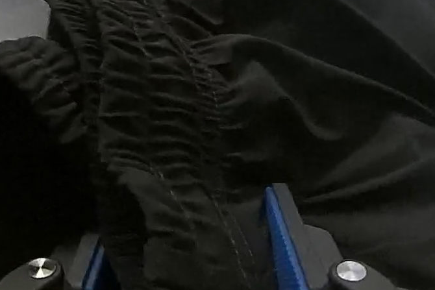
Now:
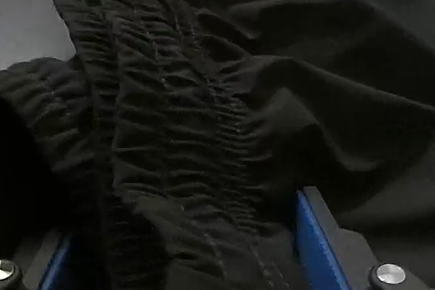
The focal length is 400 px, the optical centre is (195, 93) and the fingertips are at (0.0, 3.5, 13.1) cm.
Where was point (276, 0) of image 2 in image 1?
out of view
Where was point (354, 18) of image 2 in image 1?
[314, 4]
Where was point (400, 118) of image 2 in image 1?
[360, 93]
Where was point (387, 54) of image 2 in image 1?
[346, 37]
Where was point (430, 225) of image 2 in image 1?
[390, 190]
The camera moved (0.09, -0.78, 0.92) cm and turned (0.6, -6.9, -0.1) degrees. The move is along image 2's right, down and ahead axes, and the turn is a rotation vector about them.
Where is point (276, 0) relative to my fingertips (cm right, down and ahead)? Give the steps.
Match in image 1: out of view, so can't triangulate
Depth ≈ 15.8 cm
Right of the camera ≈ 3.3 cm
Down from the camera ≈ -3.8 cm
Offset = (right, down, depth) - fingertips = (3.3, -3.8, 15.8) - (0.0, 3.5, 13.1) = (3.3, -7.3, 2.7) cm
Between the fingers? no
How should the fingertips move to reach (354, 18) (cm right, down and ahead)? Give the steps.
Match in image 1: (314, 4)
Lens distortion: too large to triangulate
Depth ≈ 15.7 cm
Right of the camera ≈ 6.7 cm
Down from the camera ≈ -3.2 cm
Offset = (right, down, depth) - fingertips = (6.7, -3.2, 15.7) - (0.0, 3.5, 13.1) = (6.7, -6.7, 2.6) cm
Between the fingers? no
